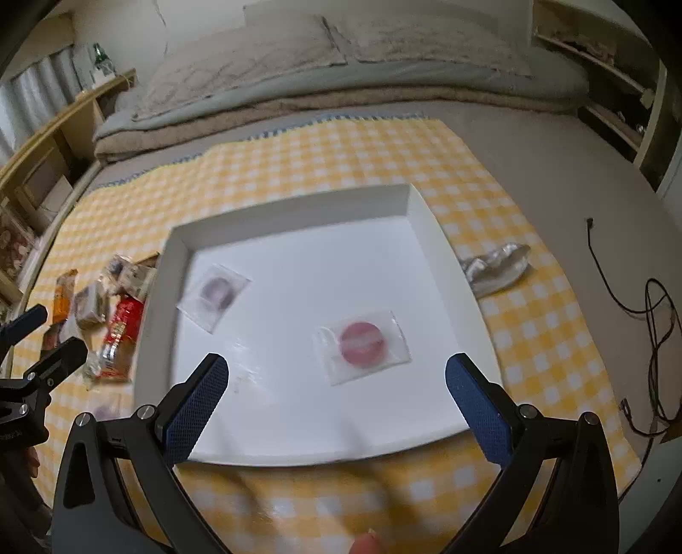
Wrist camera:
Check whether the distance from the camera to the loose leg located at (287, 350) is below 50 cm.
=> I can't answer that: there isn't a loose leg in the photo.
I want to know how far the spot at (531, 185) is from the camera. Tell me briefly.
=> Roughly 36.9 cm from the viewpoint.
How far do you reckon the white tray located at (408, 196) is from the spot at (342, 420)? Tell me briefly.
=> Close to 25.7 cm.
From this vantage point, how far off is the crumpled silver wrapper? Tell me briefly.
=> That's 25.2 cm.
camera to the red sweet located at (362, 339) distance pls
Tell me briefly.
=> 23.7 cm, roughly.
